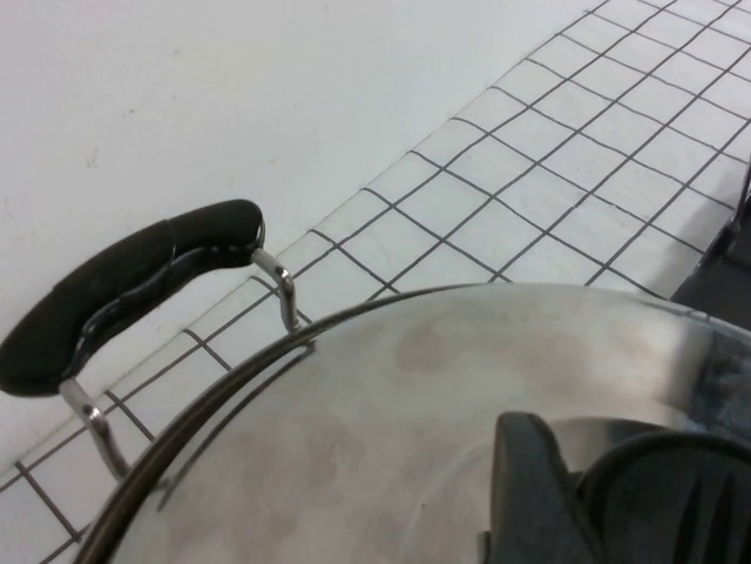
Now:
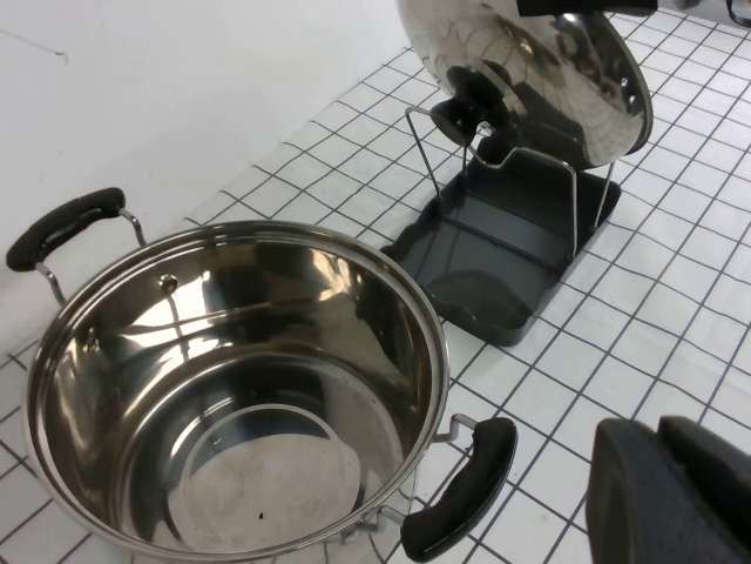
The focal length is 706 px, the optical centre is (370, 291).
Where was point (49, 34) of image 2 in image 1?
out of view
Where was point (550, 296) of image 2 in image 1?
out of view
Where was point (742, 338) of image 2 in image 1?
out of view
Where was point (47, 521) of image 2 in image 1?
out of view
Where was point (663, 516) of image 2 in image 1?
on the gripper
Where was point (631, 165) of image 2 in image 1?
out of view
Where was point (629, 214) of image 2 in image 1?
out of view
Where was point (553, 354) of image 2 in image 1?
out of view
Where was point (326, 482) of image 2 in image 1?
out of view
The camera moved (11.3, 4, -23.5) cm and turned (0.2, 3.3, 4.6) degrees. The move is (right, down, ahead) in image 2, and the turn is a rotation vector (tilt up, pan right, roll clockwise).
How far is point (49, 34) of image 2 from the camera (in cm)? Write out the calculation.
Match in image 1: out of view, so can't triangulate
Depth by eye ≈ 48.3 cm
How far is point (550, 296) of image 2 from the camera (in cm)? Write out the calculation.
Match in image 1: out of view, so can't triangulate
Depth by eye ≈ 61.5 cm
